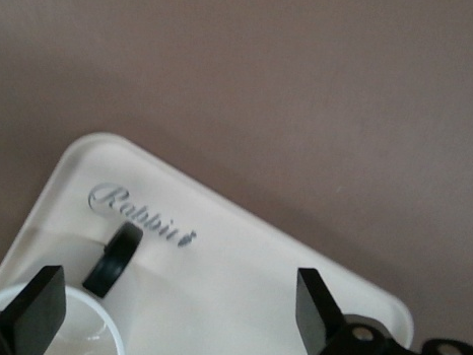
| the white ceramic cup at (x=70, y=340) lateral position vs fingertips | Left 3.8 inches |
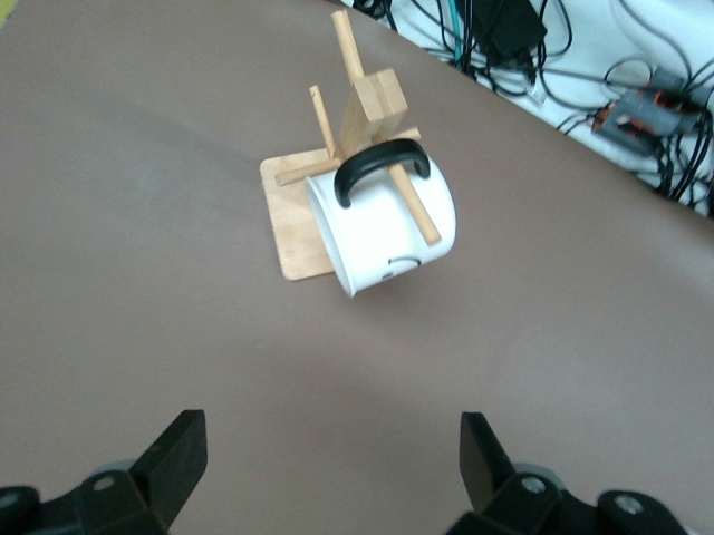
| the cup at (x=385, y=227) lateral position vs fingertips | Right 1.0 inches |
